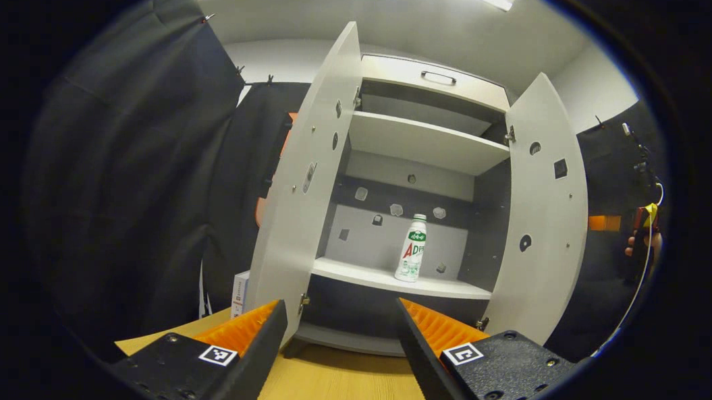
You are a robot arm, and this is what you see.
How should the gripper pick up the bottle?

Grip it gently around the middle of its body, keep it upright and lift it clear of the shelf before pulling it out.

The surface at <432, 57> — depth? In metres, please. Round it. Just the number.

1.50

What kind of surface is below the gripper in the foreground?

It is a yellowish surface that looks like wood.

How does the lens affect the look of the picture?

It gives a wide fisheye view, with curved-looking edges and dark corners.

